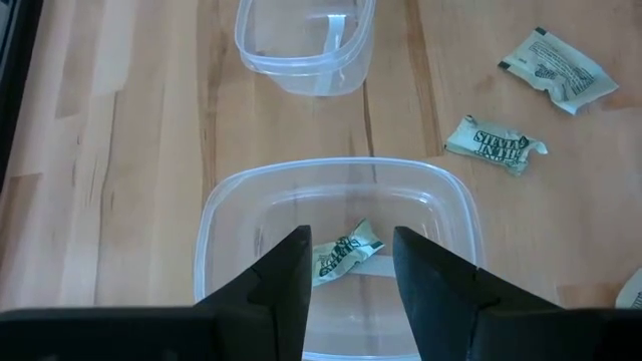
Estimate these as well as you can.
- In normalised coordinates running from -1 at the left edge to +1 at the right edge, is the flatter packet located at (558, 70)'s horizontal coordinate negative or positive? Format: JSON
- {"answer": "positive"}
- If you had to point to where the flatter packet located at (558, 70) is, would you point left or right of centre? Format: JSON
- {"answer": "right"}
